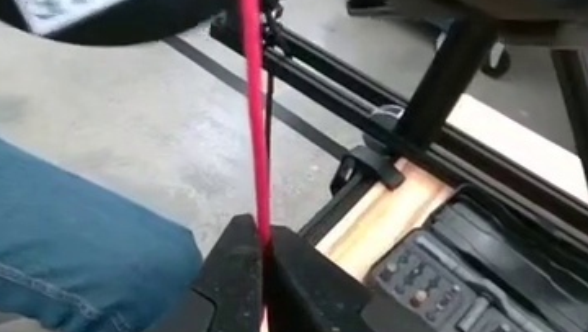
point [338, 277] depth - 3 inches
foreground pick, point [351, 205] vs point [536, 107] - Point [351, 205]
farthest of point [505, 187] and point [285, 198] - Point [285, 198]
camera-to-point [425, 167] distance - 23 inches
